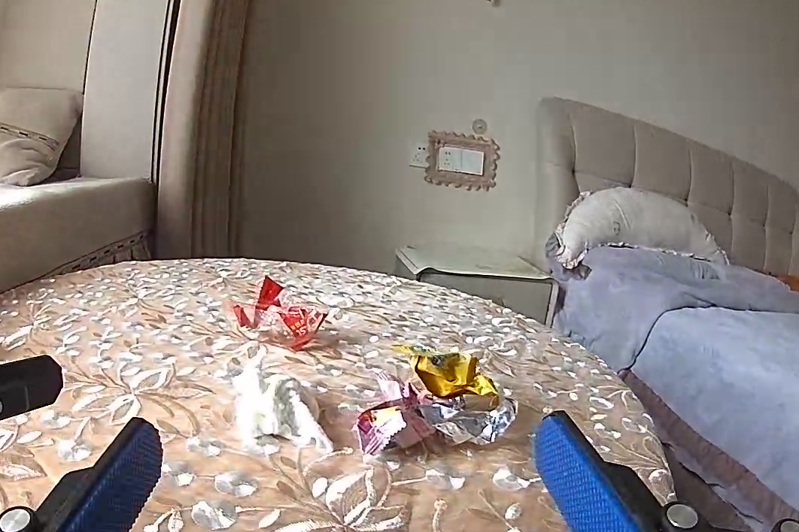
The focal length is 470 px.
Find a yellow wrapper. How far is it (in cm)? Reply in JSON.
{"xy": [451, 376], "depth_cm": 29.8}
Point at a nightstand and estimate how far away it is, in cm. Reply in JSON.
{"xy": [501, 277], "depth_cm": 134.2}
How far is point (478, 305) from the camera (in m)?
0.654
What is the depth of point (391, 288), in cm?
69.6
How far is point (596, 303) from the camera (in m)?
1.138
